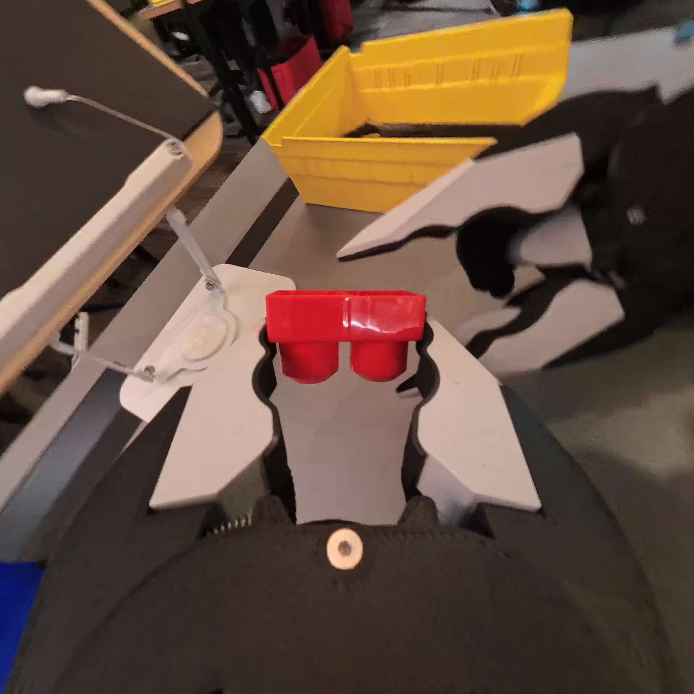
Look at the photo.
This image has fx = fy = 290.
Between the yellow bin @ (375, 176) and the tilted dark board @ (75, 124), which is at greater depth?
yellow bin
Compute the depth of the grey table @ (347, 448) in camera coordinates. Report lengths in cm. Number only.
26.1
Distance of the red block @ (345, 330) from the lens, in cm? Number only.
11.7
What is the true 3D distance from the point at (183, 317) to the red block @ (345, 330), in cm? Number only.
35.7
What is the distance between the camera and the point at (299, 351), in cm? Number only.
12.1
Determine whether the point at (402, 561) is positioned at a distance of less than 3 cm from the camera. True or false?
false
